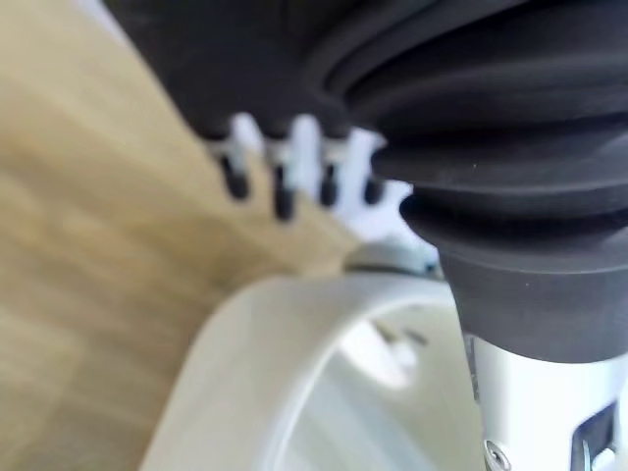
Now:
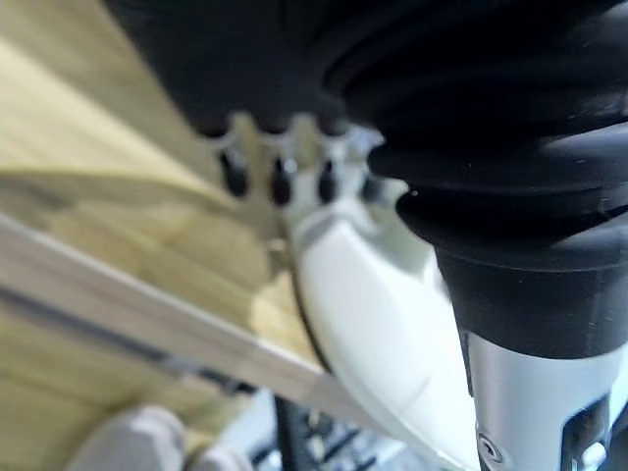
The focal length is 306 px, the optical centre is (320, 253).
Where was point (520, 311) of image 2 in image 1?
on the gripper
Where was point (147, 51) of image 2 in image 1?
on the gripper
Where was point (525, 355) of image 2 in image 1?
on the gripper
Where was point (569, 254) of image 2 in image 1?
on the gripper
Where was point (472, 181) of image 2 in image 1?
on the gripper
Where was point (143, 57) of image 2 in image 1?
on the gripper
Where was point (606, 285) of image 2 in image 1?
on the gripper
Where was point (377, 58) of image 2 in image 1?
on the gripper
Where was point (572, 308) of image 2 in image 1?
on the gripper
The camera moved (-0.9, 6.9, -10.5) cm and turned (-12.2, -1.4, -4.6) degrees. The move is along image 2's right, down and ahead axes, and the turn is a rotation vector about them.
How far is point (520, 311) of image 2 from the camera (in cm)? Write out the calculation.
Same point in image 1: it moves with the camera, so can't triangulate
Depth by eye: about 8.1 cm
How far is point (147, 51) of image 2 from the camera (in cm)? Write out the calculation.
Same point in image 1: it moves with the camera, so can't triangulate
Depth by eye: about 7.6 cm
